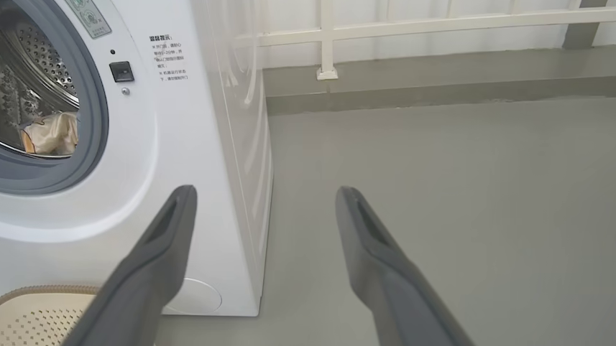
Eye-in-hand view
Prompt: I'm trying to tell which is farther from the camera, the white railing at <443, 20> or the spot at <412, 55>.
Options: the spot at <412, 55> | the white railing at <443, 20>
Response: the spot at <412, 55>

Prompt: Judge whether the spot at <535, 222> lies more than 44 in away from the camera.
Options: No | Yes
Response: No

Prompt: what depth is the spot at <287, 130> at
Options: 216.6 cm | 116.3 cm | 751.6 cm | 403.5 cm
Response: 116.3 cm

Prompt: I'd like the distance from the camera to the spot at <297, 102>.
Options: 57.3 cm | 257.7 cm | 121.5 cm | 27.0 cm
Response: 121.5 cm

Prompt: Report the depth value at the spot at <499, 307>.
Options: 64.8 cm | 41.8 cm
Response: 64.8 cm

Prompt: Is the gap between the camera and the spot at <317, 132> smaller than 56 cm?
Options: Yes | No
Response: No

